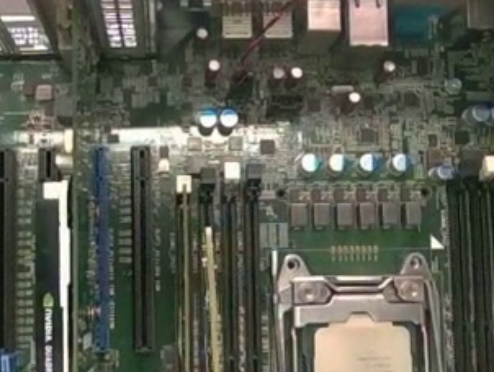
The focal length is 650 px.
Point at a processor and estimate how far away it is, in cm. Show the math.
Pixel: (357, 366)
Edge pixels: (314, 371), (413, 371)
Size in the image = 413 − 314 = 99 px
Actual size ≈ 4.3 cm
Distance from the camera = focal length × actual size ÷ size in the image = 650 × 4.3 ÷ 99 = 28.2 cm
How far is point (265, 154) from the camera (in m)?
0.295
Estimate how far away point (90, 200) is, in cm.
25.6
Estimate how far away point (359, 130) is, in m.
0.298
